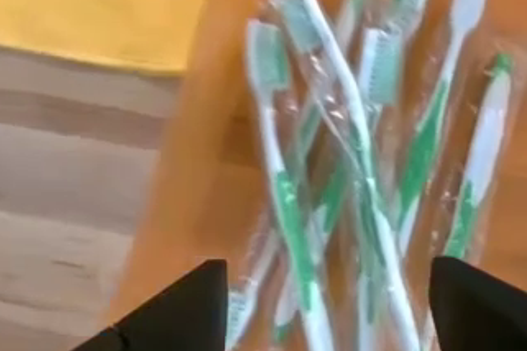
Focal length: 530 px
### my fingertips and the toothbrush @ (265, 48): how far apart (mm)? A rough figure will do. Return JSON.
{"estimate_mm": 137}

